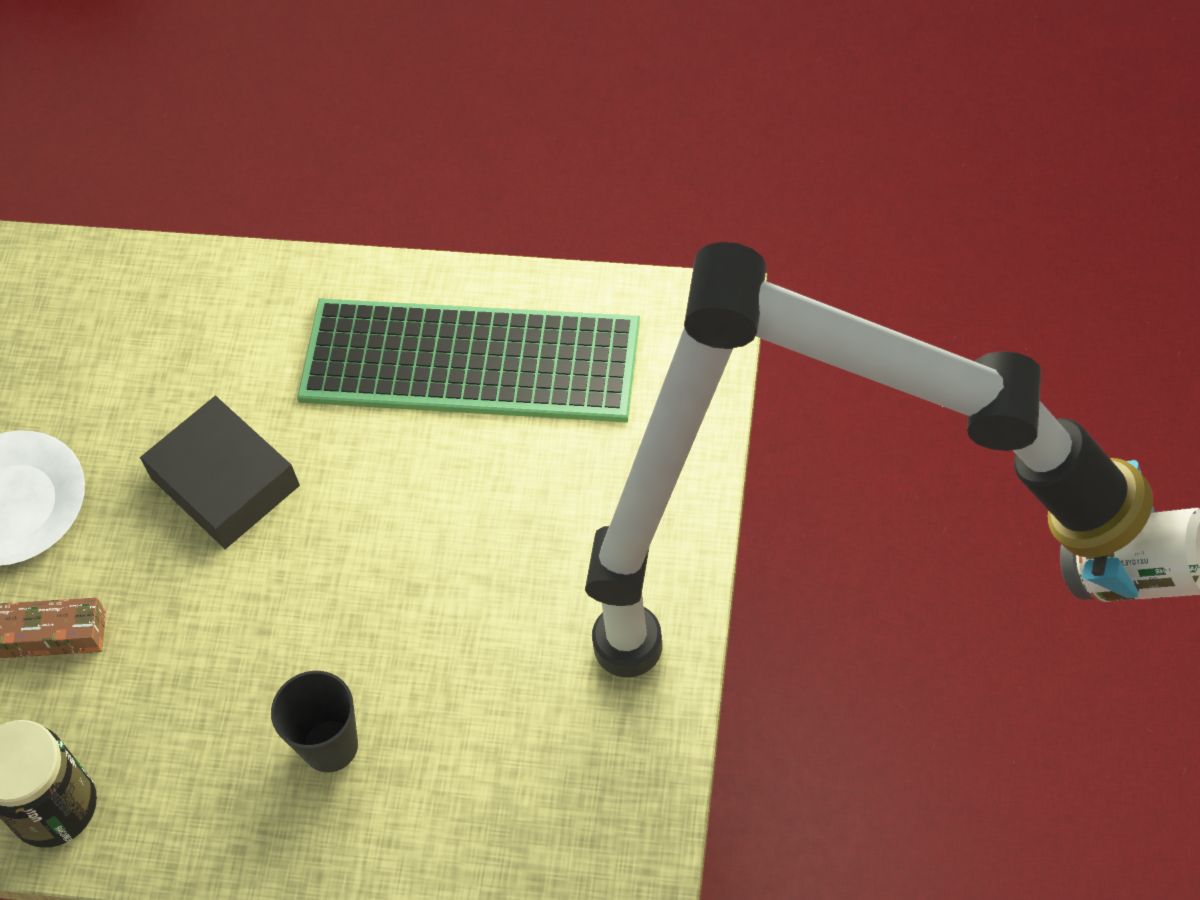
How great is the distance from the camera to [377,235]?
10.680ft

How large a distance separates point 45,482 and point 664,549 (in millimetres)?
664

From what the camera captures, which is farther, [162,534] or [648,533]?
[162,534]

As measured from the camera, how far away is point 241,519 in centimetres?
205.0

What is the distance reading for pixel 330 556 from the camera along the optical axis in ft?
6.732

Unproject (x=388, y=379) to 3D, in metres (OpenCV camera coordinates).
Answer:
(-0.227, -0.076, 2.139)

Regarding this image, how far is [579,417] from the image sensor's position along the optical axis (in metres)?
2.109

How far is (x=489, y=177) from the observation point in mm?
3300

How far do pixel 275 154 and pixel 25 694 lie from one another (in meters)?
1.549

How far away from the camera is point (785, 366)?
3076 mm

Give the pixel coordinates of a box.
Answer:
[220,471]

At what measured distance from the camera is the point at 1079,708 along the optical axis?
9.068 feet

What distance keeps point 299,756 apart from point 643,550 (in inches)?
17.15

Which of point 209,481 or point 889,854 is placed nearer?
point 209,481

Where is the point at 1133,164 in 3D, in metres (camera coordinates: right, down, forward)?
(0.865, -0.463, 3.226)

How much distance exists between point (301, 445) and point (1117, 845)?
126.5cm

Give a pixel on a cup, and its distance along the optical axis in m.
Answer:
(317, 719), 1.947 m

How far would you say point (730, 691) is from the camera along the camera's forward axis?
2.811 m

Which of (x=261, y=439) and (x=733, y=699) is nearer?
(x=261, y=439)
